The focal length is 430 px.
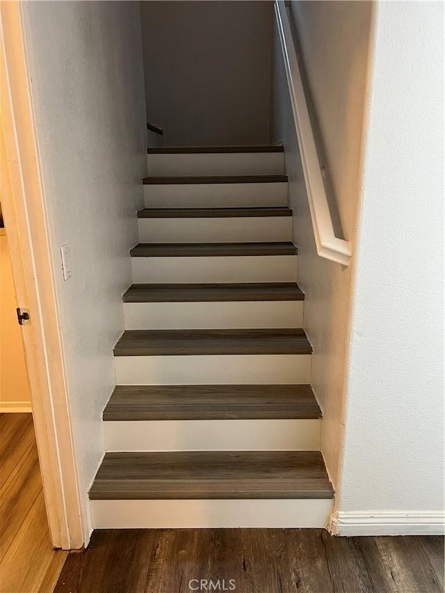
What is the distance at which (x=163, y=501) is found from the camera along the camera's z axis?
1575 millimetres

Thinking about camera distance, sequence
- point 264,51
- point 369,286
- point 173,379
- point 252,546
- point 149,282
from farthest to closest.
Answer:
point 264,51 > point 149,282 > point 173,379 > point 252,546 > point 369,286

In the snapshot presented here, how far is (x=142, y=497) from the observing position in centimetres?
156

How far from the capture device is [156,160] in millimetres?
2912

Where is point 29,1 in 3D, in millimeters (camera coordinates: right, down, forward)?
(-494, -756, 1091)

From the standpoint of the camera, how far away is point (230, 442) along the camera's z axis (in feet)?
5.79

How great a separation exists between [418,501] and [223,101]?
367 cm

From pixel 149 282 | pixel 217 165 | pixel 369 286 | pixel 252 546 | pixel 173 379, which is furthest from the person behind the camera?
pixel 217 165

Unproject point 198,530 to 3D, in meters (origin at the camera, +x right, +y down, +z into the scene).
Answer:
(-0.09, 0.88, 1.61)

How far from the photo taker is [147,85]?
13.3 feet

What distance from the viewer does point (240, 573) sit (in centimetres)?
143

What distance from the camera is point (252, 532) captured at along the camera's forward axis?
1.59 m

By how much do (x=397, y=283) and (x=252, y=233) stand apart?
1.29 metres

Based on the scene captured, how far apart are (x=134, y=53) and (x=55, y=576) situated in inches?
104

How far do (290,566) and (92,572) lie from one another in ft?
2.19

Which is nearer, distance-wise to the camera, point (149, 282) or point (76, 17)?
point (76, 17)

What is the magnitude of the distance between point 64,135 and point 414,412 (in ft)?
4.81

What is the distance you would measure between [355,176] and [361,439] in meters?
0.87

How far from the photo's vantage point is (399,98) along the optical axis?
1.15 metres

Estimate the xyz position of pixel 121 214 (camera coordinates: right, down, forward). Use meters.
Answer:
(-0.50, -0.41, 2.12)

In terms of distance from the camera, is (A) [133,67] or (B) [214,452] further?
(A) [133,67]

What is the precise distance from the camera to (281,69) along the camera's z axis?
10.4 feet
